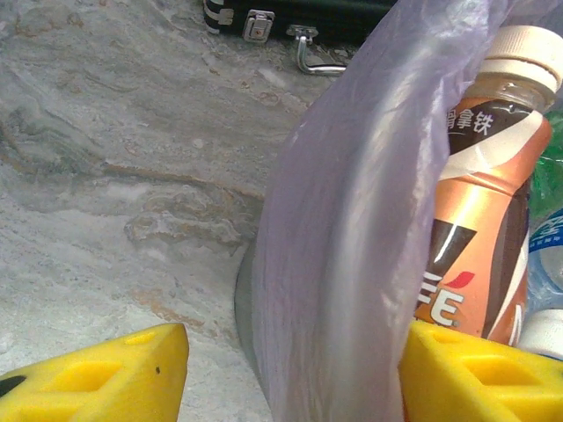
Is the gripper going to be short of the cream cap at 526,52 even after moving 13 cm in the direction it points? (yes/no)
no
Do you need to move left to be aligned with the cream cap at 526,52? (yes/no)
no
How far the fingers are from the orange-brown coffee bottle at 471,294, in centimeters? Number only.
5.3
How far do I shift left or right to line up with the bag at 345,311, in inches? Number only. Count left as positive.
-0.4
